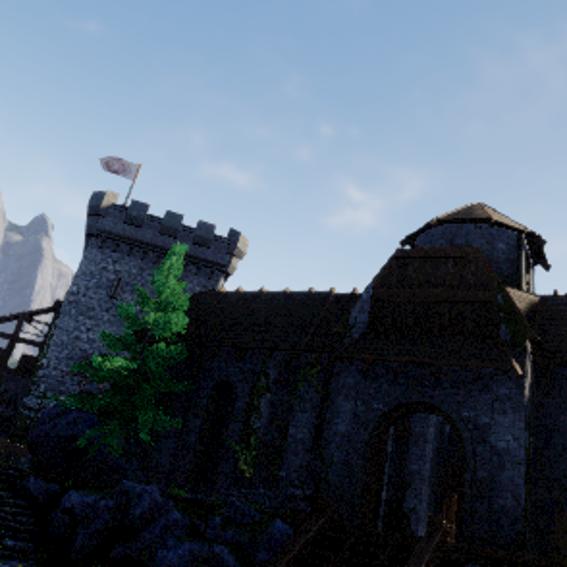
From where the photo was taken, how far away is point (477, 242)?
970 inches

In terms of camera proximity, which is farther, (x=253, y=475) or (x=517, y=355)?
(x=253, y=475)

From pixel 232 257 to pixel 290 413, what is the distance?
956 inches

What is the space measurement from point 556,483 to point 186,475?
1395cm

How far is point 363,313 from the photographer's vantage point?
871 inches

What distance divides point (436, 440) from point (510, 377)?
469 inches

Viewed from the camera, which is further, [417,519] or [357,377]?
[417,519]

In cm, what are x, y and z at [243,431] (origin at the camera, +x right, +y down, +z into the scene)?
(-129, 552, 2596)

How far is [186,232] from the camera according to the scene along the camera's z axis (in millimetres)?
48017

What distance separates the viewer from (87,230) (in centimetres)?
4639

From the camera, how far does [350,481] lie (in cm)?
2026

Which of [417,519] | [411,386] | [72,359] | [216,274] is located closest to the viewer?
[411,386]

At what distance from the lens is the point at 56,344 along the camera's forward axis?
44.2m

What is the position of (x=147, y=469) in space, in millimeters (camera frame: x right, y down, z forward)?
(-5171, 7194, 27677)

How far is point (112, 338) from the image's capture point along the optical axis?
85.6 ft

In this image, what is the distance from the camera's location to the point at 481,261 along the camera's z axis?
20.7 m

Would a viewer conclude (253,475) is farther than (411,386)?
Yes

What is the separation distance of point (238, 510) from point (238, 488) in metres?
7.82

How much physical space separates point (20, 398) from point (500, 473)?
3523 cm

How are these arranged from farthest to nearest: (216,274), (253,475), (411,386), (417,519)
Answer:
(216,274) > (417,519) > (253,475) > (411,386)

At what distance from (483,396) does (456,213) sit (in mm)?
9846

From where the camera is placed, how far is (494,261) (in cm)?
2430

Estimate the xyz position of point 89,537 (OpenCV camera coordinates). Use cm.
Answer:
(-490, 647, 1874)
